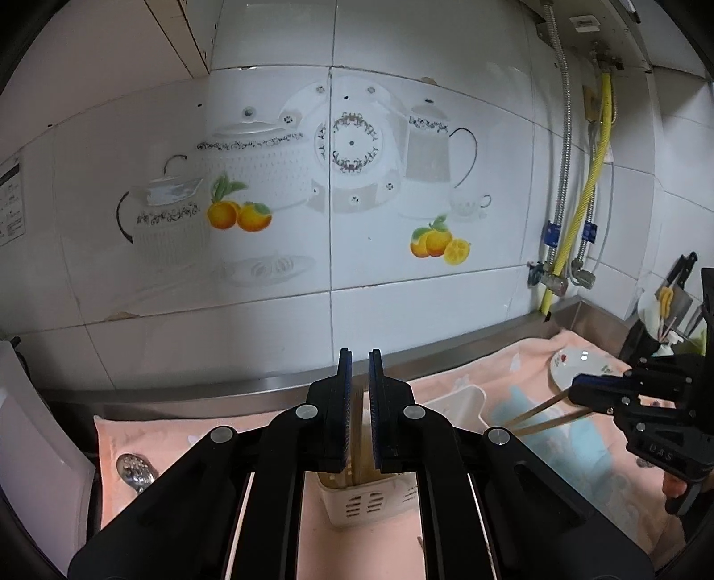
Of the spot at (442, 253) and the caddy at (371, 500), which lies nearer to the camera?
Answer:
caddy at (371, 500)
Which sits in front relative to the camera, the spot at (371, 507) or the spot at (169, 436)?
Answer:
spot at (371, 507)
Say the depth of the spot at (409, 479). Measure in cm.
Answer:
19.5
